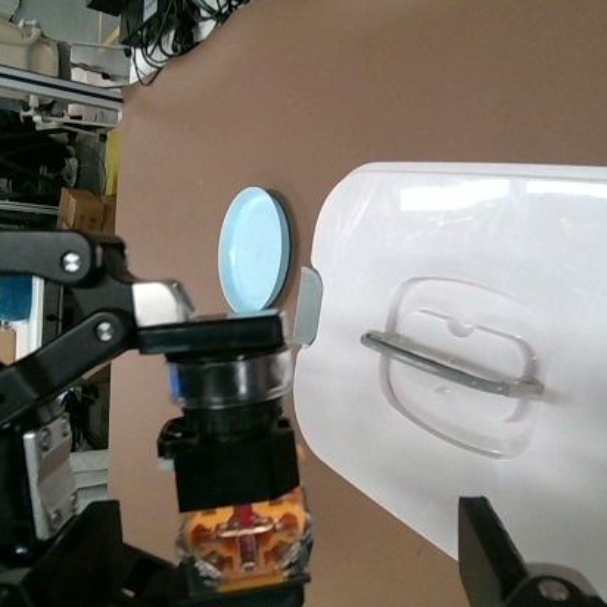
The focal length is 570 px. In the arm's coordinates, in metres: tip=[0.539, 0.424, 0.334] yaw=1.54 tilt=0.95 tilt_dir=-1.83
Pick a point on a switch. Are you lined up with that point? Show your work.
Switch: pixel (234, 453)
Spot straight below the gripper: (290, 509)
Offset right in the picture ≈ 0.005 m (as if seen from straight overhead; perspective puts the point's pixel left of the landing spot)
Offset up in the picture ≈ 0.019 m
Picture right, in the arm's axes = (cos(yaw), sin(yaw)) = (cos(1.54), sin(1.54)) = (0.031, 1.000)
Picture up, in the arm's axes = (-sin(yaw), cos(yaw)) = (-1.000, 0.031)
Move = offset right * picture right + offset up * picture up = 0.005 * (0.031, 1.000) + 0.019 * (-1.000, 0.031) = (-0.019, 0.006) m
New position = tip + move = (0.539, 0.424) + (-0.019, 0.006) = (0.520, 0.430) m
Distance to move = sqrt((-0.019)^2 + 0.006^2) = 0.01992 m
Lined up (within 0.02 m)? 0.01992 < 0.02, so yes
